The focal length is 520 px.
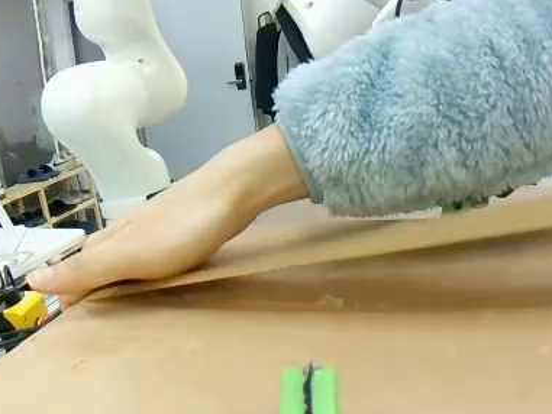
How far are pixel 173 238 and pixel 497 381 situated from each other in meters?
0.164

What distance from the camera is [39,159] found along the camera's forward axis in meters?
3.311

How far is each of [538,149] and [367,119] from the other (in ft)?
0.273

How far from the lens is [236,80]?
3.886m

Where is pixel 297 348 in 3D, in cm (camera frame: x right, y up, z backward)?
(0.9, -5.6, -20.2)

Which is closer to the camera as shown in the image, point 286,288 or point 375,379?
point 375,379

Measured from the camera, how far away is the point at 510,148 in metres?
0.223

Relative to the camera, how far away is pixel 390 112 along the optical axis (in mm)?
230

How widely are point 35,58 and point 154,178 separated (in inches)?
120.58

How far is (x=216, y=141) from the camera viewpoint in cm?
408.9

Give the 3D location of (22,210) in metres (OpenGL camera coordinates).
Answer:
(-1.561, 0.003, -2.933)

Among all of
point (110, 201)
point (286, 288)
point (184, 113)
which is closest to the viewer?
point (286, 288)

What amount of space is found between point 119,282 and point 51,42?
3683 millimetres

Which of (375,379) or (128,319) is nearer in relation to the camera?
(375,379)

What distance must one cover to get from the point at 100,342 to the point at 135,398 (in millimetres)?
55

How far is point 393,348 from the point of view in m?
0.190

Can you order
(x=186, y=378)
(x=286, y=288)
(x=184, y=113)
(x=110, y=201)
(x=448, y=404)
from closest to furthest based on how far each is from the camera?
(x=448, y=404)
(x=186, y=378)
(x=286, y=288)
(x=110, y=201)
(x=184, y=113)

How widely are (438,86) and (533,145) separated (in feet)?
0.175

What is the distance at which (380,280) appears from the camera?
0.254 meters

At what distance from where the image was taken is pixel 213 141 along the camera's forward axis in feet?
13.433

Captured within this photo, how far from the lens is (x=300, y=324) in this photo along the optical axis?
21.9 cm

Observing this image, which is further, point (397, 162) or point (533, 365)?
point (397, 162)

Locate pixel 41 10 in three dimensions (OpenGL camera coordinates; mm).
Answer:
(-1632, 1406, -3204)
